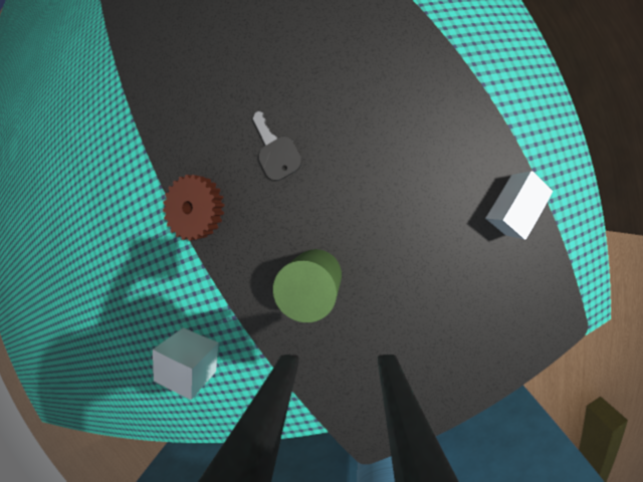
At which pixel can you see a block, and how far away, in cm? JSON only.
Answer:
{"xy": [519, 205], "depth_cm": 15.2}

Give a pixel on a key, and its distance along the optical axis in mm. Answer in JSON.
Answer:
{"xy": [276, 152], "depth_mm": 193}

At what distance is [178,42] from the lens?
19.8 cm

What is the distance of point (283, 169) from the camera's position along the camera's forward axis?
0.649 ft

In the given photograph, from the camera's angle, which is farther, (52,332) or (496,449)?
(496,449)

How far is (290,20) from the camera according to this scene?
0.604 ft

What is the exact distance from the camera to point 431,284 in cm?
19.3

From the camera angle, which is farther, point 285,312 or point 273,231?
point 273,231

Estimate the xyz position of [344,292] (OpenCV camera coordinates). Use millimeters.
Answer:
(16, 36, 202)

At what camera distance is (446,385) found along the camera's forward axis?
200 millimetres

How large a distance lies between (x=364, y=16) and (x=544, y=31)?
19.15 inches

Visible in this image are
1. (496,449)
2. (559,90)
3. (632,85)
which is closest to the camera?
(559,90)

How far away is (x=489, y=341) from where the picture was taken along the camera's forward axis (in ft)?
0.628

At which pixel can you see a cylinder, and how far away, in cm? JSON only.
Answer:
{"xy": [307, 286], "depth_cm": 15.8}

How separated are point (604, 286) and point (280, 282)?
277mm

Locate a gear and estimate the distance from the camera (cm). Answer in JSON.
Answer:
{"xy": [202, 207], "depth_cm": 19.3}

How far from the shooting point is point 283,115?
194mm

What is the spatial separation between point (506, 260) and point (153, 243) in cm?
28.1

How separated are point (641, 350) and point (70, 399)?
2296mm

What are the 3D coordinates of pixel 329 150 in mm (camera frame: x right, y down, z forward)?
(5, -62, 192)

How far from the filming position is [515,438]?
334 millimetres
